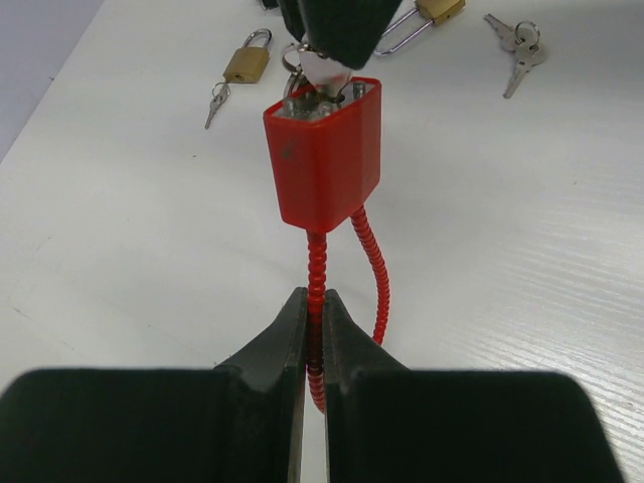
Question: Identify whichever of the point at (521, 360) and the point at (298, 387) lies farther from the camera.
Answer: the point at (521, 360)

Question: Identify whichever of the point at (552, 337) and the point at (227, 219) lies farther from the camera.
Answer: the point at (227, 219)

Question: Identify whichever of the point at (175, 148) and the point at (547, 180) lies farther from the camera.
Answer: the point at (175, 148)

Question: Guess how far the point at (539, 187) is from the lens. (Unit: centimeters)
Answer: 22.8 cm

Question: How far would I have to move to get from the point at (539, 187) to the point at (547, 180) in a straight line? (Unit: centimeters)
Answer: 0.6 cm

